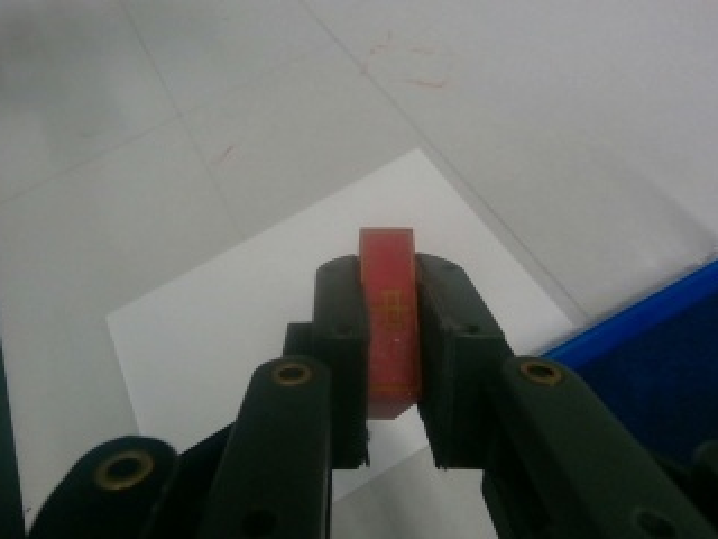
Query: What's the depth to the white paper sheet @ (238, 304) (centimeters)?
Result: 18.8 centimeters
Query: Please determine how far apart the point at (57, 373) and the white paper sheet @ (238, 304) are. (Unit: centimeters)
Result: 7.6 centimeters
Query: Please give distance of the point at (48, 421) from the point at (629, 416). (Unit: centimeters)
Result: 19.5 centimeters
